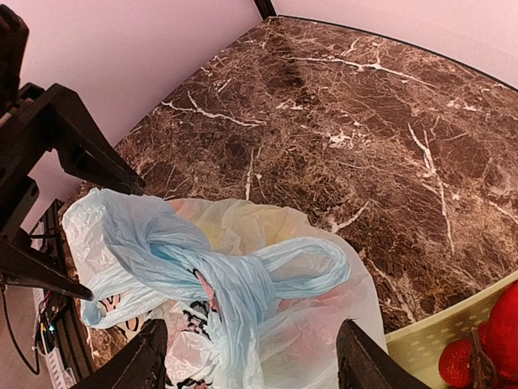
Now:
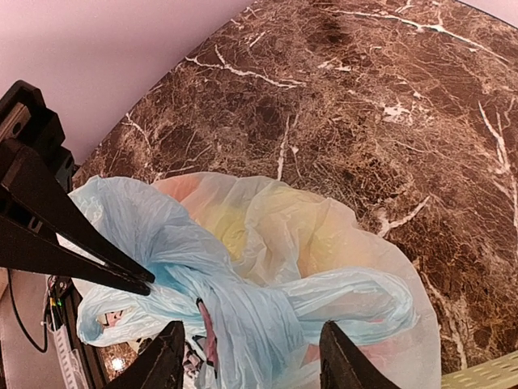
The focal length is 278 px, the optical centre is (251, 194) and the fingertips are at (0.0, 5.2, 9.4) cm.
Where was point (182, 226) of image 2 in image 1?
[171, 218]
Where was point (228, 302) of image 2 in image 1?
[219, 267]
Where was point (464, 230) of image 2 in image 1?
[399, 223]
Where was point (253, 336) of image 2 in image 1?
[240, 289]
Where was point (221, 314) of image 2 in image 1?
[215, 275]
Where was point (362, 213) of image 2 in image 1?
[315, 220]
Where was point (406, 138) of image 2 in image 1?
[348, 158]
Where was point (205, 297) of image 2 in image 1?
[200, 266]
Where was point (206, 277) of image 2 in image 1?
[196, 253]
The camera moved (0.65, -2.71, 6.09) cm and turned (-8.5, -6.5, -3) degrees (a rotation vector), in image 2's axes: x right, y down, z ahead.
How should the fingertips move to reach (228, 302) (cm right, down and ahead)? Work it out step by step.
Match in image 1: (219, 267)
Lens distortion: small
With the camera's turn undone = (219, 267) rotated by (8.5, 6.5, 3) degrees = (249, 223)
Parallax in y = 223 − 302 = -79 px
Pixels from centre = 223 − 194 = 29 px
Depth = (focal length × move down − pixels from centre × move ahead) ÷ parallax = (278 × (-2.71) − 29 × 6.09) ÷ (-79) = (-753.38 − 176.61) ÷ (-79) = -929.99 ÷ (-79) = 11.8 cm
Right of the camera ≈ -1.0 cm
Down from the camera ≈ 4.8 cm
Offset = (right, down, depth) − fingertips = (-1.0, 4.8, 11.8) − (0.0, 5.2, 9.4) = (-1.0, -0.4, 2.4) cm
Between the fingers? no
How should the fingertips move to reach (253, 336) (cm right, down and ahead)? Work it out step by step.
Match in image 1: (240, 289)
Lens distortion: too large to triangulate
Depth ≈ 10.2 cm
Right of the camera ≈ 0.1 cm
Down from the camera ≈ 5.7 cm
Offset = (right, down, depth) − fingertips = (0.1, 5.7, 10.2) − (0.0, 5.2, 9.4) = (0.1, 0.5, 0.8) cm
Between the fingers? maybe
